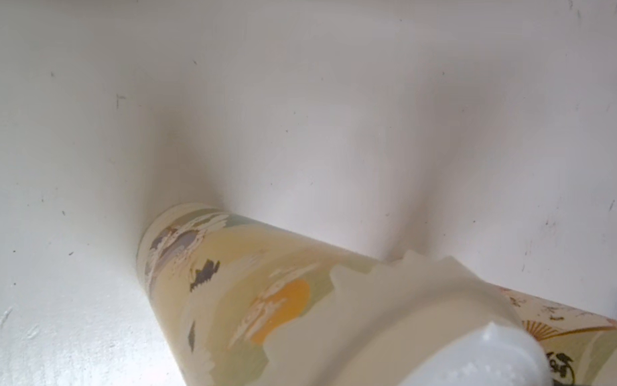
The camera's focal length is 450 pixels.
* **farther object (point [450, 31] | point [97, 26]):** point [450, 31]
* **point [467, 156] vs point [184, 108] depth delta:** 4.8 inches
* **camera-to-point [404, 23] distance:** 11.8 inches
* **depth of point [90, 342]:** 8.6 inches
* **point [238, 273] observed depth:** 5.5 inches
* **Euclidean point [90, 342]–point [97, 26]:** 5.6 inches
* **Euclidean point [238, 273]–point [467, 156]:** 10.2 inches
